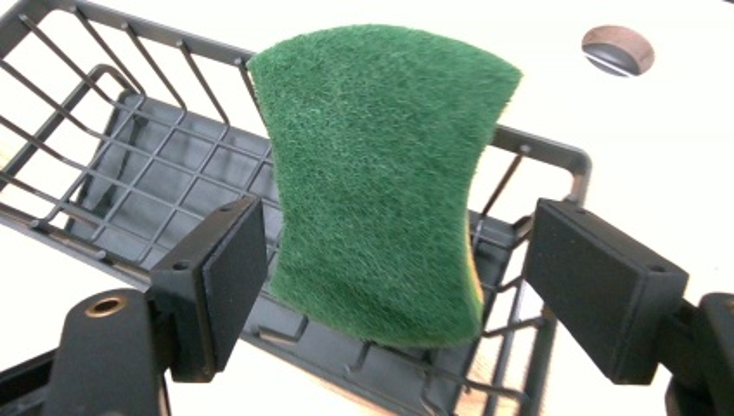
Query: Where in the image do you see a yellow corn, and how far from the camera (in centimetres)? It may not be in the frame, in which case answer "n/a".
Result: n/a
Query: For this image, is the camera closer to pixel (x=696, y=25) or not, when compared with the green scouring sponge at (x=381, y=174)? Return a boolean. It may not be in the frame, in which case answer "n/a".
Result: False
